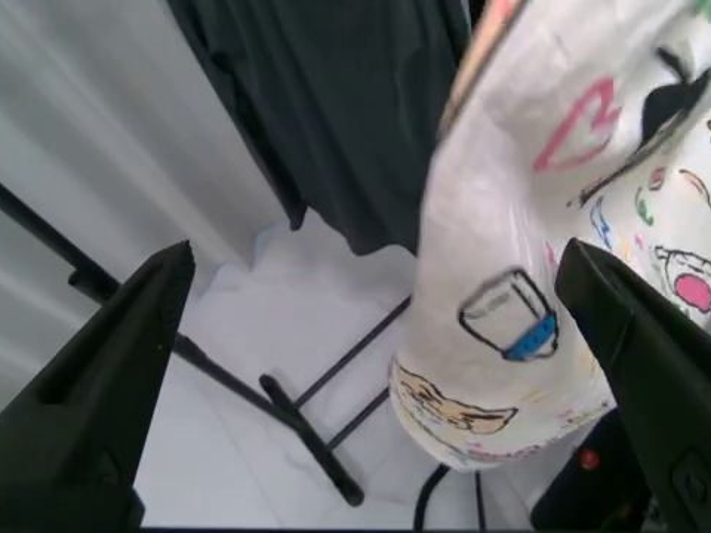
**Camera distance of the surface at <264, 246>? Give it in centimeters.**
Roughly 154.6 centimeters from the viewpoint.

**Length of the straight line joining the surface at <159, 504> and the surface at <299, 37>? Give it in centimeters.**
Just about 111.6 centimeters.

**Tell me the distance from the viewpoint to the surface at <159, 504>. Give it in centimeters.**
It's about 115.5 centimeters away.

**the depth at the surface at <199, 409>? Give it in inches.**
50.5 inches.

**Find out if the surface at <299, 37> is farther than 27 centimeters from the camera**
yes

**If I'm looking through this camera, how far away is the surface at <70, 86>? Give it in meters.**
Depth: 0.993 meters.

